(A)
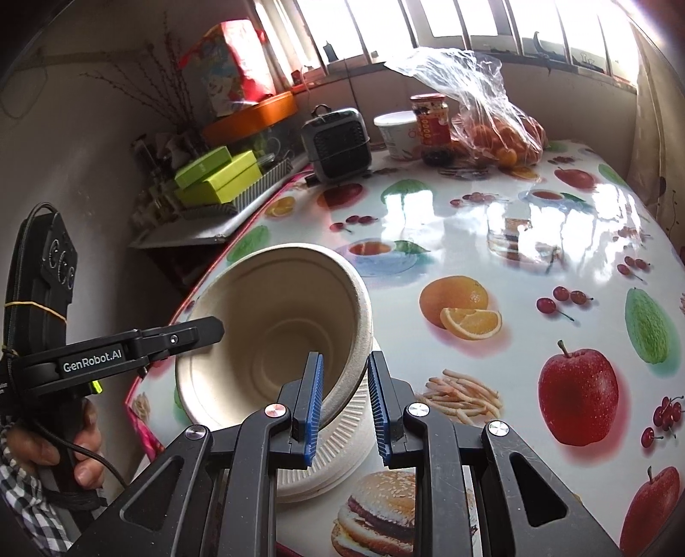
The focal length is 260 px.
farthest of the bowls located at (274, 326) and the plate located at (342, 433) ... The bowls.
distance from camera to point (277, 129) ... 25.7 in.
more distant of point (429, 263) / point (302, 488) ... Point (429, 263).
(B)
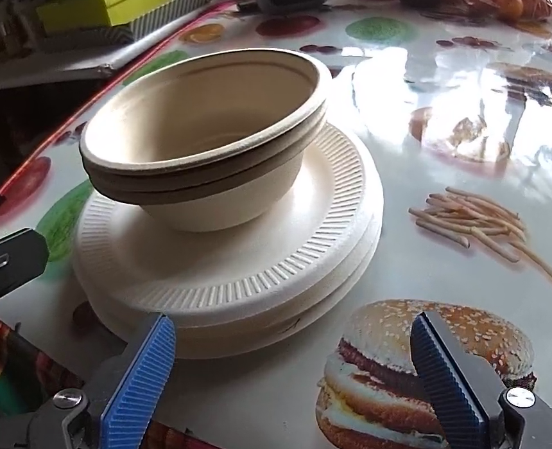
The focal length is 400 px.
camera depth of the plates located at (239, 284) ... 6.7 in.
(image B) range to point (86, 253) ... 7.8 in.
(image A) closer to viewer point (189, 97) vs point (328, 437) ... Point (328, 437).
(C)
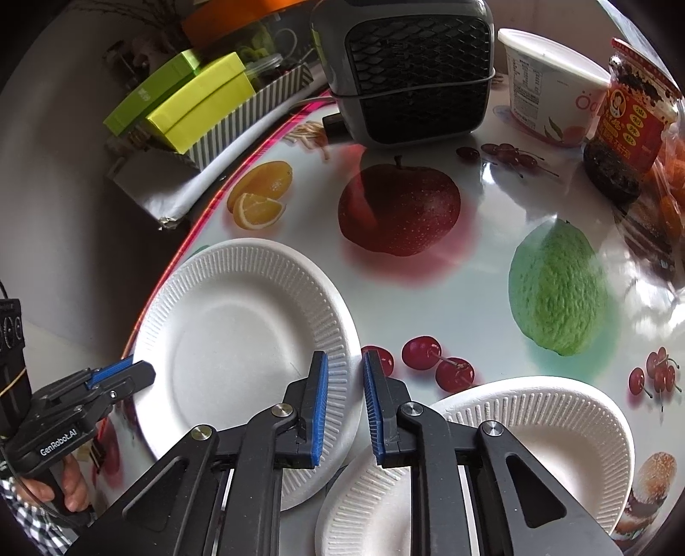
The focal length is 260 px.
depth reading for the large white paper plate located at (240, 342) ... 6.1 in.
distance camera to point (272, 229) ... 7.4 in.
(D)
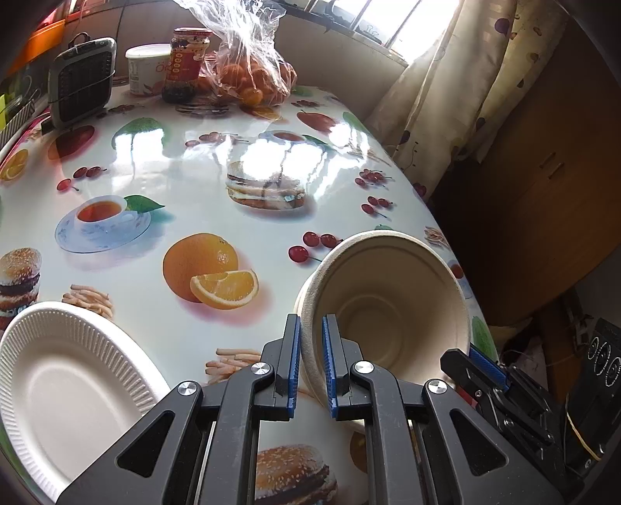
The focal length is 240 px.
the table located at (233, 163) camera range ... 10.2 in.
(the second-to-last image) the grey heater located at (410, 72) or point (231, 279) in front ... The grey heater located at (410, 72).
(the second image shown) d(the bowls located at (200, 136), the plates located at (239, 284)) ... 4.5 in.
